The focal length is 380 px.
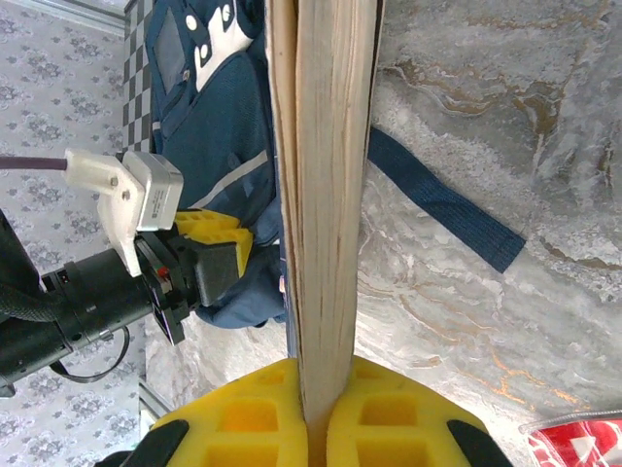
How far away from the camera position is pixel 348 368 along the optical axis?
74mm

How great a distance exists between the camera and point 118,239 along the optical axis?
252 mm

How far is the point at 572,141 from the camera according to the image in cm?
19.6

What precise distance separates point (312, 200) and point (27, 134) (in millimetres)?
810

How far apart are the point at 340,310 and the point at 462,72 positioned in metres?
0.228

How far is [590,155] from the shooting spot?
7.48 inches

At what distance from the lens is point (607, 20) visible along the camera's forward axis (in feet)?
0.605

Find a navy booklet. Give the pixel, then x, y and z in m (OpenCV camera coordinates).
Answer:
(326,146), at (0.002, -0.014, 0.061)

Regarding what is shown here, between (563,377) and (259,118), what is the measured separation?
0.898 feet

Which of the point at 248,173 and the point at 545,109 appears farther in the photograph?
the point at 248,173

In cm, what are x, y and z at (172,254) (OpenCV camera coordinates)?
(-10.1, 1.5, 27.5)

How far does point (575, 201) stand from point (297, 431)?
0.199 metres

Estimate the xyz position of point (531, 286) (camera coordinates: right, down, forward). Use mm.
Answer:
(123, 30, 212)

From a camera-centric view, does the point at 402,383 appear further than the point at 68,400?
No

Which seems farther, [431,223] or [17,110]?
[17,110]

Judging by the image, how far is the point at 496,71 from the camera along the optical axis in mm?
226

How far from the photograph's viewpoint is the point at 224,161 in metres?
0.366

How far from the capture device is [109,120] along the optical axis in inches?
29.69
